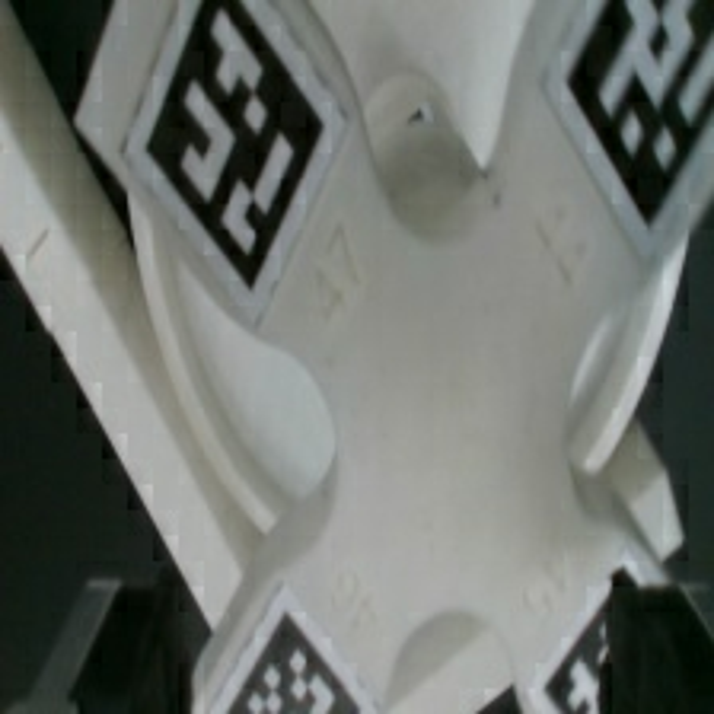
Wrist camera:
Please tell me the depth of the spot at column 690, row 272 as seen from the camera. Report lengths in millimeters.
About 203 mm from the camera.

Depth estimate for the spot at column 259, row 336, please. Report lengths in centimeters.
Estimated at 8.4 cm.

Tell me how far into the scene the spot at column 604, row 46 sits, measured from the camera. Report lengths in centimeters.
Looks like 7.3 cm.

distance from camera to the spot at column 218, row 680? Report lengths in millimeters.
Approximately 98 mm.

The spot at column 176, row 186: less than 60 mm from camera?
nope

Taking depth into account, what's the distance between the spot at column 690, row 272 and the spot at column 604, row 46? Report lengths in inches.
Best guess: 6.3 in.

